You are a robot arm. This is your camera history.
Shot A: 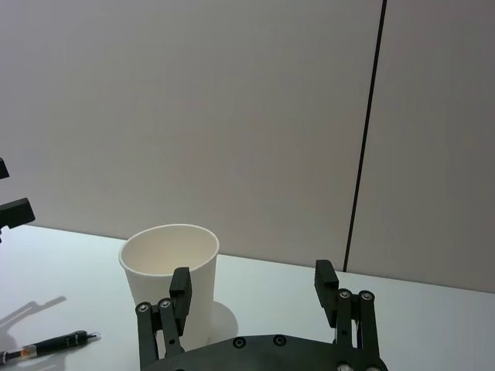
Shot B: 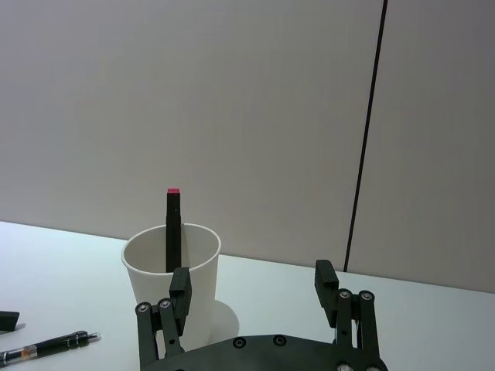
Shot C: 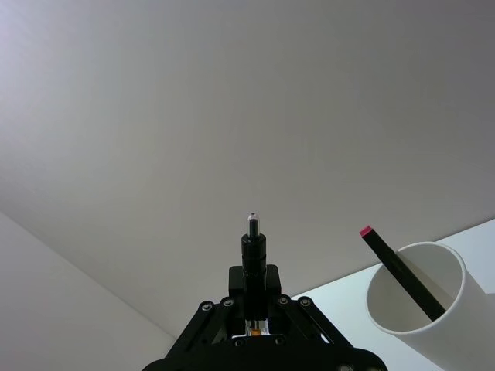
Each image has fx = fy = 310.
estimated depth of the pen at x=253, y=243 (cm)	14.8
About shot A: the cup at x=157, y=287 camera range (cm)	24.3
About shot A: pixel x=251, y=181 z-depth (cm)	42.0
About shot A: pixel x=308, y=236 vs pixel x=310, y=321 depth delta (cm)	8.0
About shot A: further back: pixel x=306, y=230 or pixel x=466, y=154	pixel x=306, y=230
